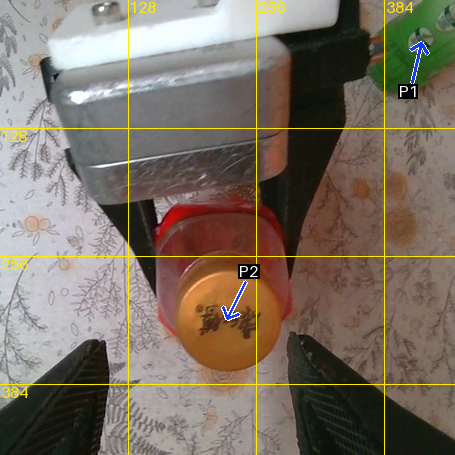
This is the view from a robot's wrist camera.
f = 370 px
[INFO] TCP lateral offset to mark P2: Right 7 mm.
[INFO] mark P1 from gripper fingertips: 340 mm.
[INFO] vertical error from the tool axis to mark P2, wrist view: Up 9 mm.
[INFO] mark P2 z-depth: 95 mm.
